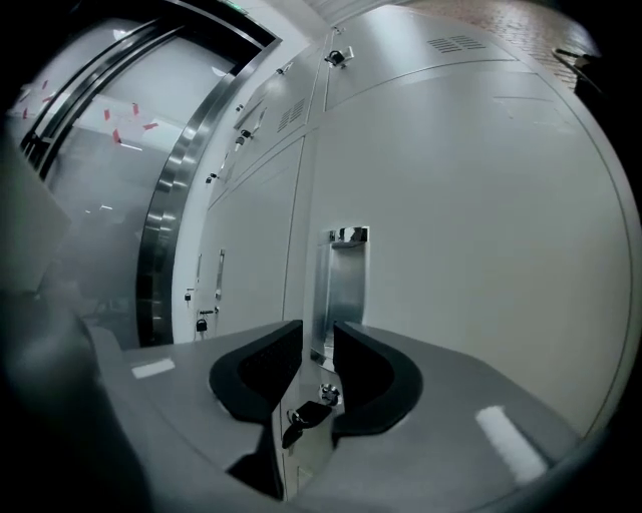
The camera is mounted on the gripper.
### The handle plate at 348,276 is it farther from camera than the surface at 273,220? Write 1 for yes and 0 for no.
0

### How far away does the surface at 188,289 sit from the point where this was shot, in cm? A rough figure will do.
45 centimetres

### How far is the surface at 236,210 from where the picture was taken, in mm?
274 millimetres

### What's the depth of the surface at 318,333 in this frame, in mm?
111 millimetres

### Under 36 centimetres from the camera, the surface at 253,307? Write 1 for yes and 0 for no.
1

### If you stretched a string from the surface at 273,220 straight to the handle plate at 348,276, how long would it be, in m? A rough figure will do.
0.12 metres

